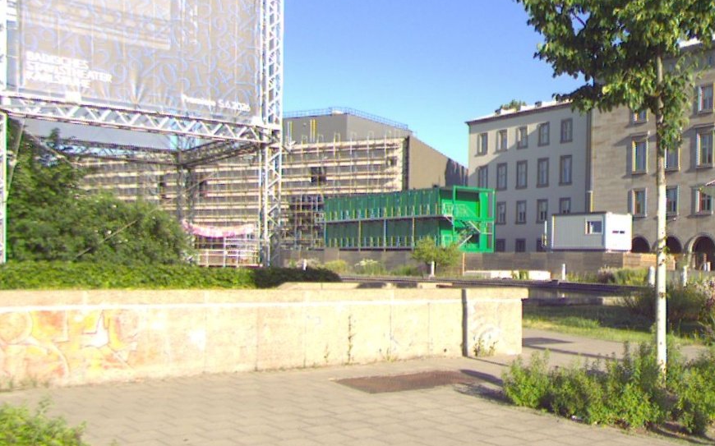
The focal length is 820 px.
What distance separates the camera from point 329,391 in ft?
27.1

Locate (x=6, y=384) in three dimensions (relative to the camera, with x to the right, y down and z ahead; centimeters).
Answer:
(-326, 150, 848)

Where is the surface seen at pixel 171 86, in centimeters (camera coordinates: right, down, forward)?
(-332, -240, 1627)

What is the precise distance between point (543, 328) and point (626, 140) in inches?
2413

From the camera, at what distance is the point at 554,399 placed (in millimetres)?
7644

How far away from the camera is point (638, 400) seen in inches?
268

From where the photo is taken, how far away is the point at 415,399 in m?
7.82

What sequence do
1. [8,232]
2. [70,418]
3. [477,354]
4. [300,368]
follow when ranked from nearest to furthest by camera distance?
[70,418], [300,368], [477,354], [8,232]

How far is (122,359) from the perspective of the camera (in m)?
9.05

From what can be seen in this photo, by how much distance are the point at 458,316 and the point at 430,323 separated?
0.49 metres

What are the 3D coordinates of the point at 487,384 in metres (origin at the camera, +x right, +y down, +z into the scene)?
(1.43, 1.71, 8.79)

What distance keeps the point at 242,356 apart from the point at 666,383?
4.79 m

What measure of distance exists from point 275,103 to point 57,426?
11.7 meters

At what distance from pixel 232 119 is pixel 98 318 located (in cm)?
1126

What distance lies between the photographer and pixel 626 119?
72.7 meters

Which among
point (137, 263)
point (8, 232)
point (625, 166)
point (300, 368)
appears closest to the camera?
point (300, 368)

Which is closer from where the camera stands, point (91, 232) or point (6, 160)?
point (91, 232)

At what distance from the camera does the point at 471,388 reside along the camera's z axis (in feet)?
27.8

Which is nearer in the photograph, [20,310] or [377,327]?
[20,310]

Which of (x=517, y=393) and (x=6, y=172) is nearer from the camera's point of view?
(x=517, y=393)

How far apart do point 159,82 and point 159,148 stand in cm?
533

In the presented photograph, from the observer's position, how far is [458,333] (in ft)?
37.0

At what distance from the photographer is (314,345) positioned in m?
10.2
